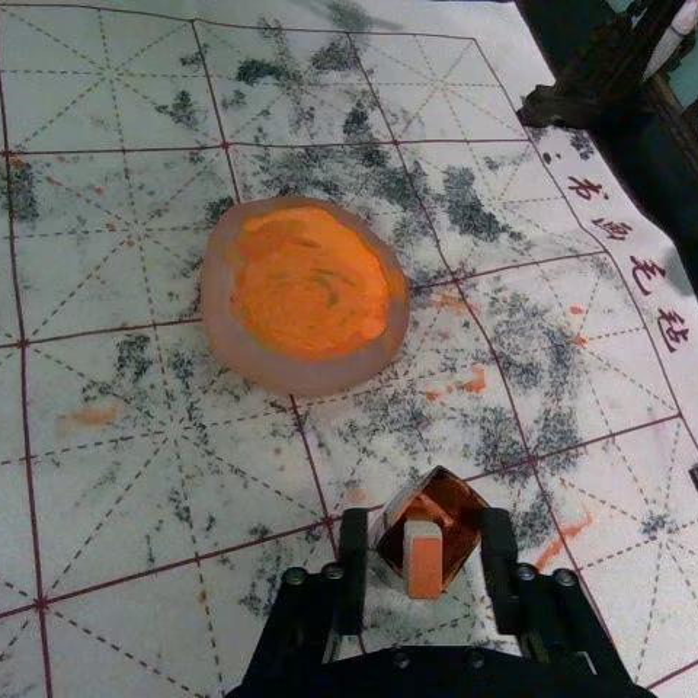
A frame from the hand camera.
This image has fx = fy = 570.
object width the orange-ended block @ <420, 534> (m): 0.010
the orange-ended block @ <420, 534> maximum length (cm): 1.9
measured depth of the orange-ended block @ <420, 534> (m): 0.150
